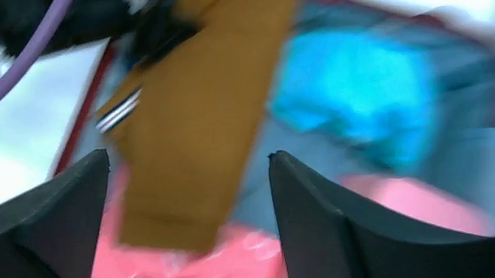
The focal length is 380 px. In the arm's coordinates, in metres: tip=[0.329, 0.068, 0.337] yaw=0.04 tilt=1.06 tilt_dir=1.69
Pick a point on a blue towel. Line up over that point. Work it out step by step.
Blue towel: pixel (353, 83)
Where the gripper would land: (221, 170)
Error right in the picture ≈ 0.128 m
Error up in the picture ≈ 0.080 m
Picture right, in the arm's axes = (cos(yaw), sin(yaw)) = (cos(0.04), sin(0.04)) = (0.999, 0.040)
Picture up, in the arm's axes = (-sin(yaw), cos(yaw)) = (-0.040, 0.999)
Move = error right · picture right + error up · picture up = 0.128 · (0.999, 0.040) + 0.080 · (-0.040, 0.999) = (0.125, 0.085) m
Target = tip + move = (0.329, 0.068) + (0.125, 0.085) = (0.454, 0.153) m
Distance to move = √(0.125² + 0.085²) = 0.151 m
Lined up before moving (within 0.02 m)? 0.151 ≥ 0.02, so no
